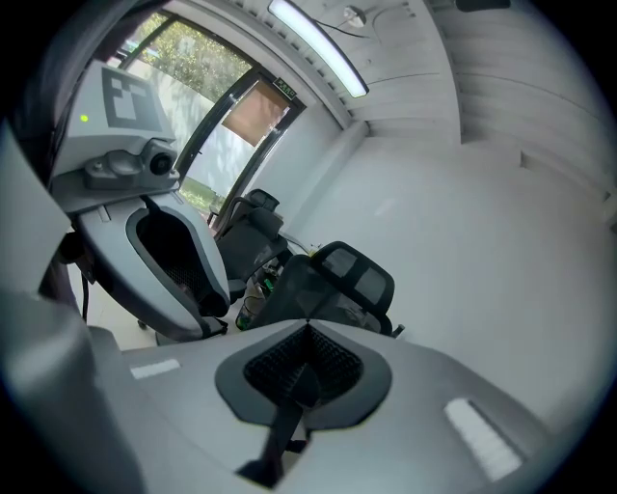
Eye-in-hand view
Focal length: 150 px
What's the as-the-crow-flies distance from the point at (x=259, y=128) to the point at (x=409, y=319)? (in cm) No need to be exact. 282 cm
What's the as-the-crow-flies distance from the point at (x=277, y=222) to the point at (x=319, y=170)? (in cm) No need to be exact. 139 cm
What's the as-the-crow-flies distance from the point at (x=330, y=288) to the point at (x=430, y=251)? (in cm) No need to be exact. 104 cm
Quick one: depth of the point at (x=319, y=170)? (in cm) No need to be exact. 206 cm
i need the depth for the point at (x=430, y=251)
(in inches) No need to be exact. 41 in
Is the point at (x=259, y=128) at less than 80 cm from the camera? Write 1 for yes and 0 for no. 0
